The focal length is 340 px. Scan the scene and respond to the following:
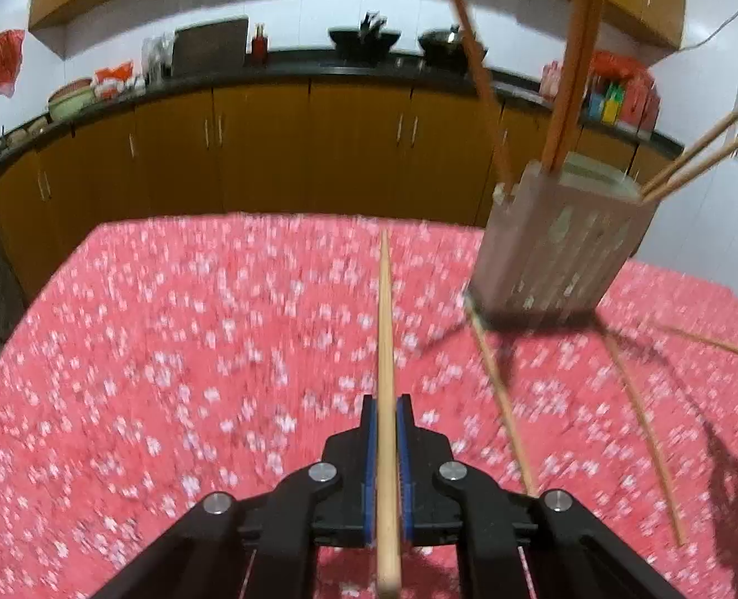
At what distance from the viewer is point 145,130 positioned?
1079mm

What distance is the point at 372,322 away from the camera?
274 mm

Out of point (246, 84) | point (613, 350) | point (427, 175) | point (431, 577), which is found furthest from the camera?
point (427, 175)

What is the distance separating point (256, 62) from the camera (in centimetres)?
136.6

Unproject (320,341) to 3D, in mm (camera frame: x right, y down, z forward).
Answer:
(-37, 32, 255)

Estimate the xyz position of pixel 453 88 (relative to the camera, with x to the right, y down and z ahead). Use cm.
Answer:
(31.2, -82.5, 111.2)

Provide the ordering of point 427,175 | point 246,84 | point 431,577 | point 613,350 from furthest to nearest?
point 427,175 → point 246,84 → point 613,350 → point 431,577

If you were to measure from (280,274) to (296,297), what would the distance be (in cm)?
3.7

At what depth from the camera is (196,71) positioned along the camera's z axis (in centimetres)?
132.5

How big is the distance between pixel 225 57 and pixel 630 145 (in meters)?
2.093

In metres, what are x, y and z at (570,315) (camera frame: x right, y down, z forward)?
(0.187, 0.012, 0.279)

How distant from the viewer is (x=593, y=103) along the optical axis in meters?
1.425

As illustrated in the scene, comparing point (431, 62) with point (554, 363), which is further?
point (431, 62)

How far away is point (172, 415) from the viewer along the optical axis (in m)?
0.193

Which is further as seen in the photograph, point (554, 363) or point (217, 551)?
point (554, 363)

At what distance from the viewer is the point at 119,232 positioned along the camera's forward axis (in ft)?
1.189

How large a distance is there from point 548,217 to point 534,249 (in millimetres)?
28

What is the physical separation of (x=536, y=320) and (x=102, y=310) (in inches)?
16.01

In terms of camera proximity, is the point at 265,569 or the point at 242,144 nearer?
the point at 265,569

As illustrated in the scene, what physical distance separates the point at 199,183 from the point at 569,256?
1456mm

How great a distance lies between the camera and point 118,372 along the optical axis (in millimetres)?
209

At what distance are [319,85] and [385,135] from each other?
13.02 inches

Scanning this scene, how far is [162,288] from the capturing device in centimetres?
28.6
